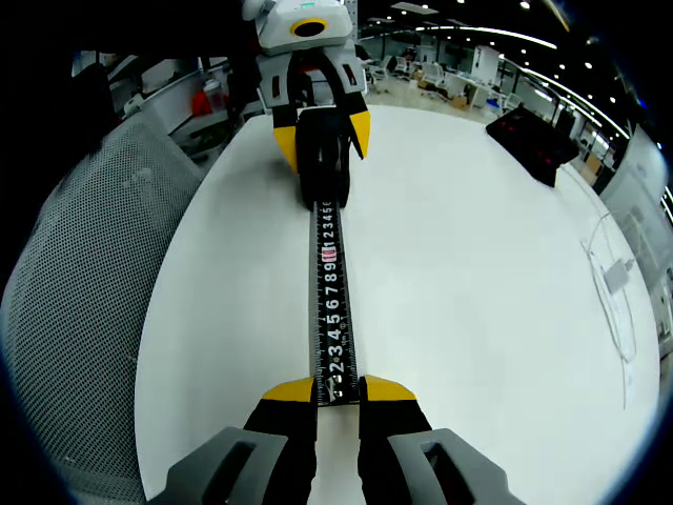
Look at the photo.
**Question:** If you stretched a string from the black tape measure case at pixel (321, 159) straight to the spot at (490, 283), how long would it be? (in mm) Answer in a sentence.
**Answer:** The distance of the black tape measure case at pixel (321, 159) from the spot at (490, 283) is about 186 millimetres.

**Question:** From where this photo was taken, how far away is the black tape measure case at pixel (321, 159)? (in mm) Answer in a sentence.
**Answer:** The camera is separated from the black tape measure case at pixel (321, 159) by 181 millimetres.

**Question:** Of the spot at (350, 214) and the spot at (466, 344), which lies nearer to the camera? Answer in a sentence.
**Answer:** Of the spot at (350, 214) and the spot at (466, 344), nearest the camera position is the spot at (466, 344).

